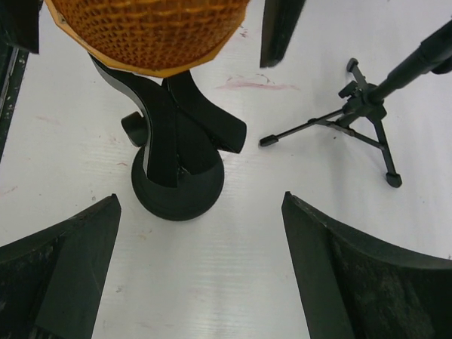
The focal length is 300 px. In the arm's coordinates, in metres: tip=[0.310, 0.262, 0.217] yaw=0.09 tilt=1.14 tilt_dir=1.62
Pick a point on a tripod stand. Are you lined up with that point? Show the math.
Tripod stand: at (365, 97)
Where the gripper would land if it went straight down: (192, 227)
Offset right in the image: about 0.176 m
Offset up in the image: about 0.124 m
Image right, in the arm's axes = (cos(yaw), sin(yaw)) = (cos(0.09), sin(0.09)) = (0.996, 0.090)
Image up, in the arm's axes = (-sin(yaw), cos(yaw)) = (-0.090, 0.996)
Move = offset right * image right + offset up * image up = 0.176 * (0.996, 0.090) + 0.124 * (-0.090, 0.996) = (0.164, 0.139) m
Goal = tip + move = (0.310, 0.262) + (0.164, 0.139) = (0.474, 0.401) m
Distance to move = sqrt(0.164^2 + 0.139^2) = 0.215 m
Lined up (within 0.02 m)? 0.215 >= 0.02, so no
